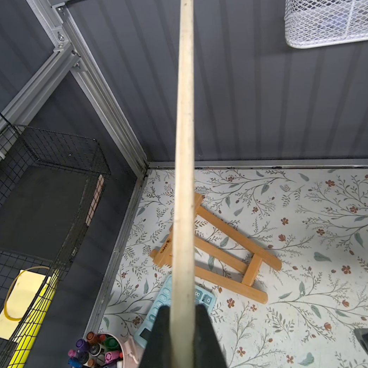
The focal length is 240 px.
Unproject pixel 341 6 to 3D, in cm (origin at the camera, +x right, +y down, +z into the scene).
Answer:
(19.2, -20.4, 29.2)

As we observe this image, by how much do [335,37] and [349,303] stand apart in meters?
0.420

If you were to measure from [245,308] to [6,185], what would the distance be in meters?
0.485

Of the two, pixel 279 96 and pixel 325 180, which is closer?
pixel 279 96

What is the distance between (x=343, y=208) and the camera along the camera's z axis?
535 mm

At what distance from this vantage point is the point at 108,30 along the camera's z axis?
0.482 metres

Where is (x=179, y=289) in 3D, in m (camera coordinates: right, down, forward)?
(-0.002, 0.035, 0.085)

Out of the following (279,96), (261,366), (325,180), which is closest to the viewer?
(261,366)

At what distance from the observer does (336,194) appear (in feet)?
1.825

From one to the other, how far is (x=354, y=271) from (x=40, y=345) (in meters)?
0.631

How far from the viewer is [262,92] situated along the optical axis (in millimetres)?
520

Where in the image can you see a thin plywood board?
[184, 154]

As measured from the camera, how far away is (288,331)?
1.456 feet

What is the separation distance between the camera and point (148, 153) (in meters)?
0.769

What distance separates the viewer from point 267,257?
0.501 m

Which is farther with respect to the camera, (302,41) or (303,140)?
(303,140)

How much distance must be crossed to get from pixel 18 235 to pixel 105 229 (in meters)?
0.316

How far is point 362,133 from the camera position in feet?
1.804
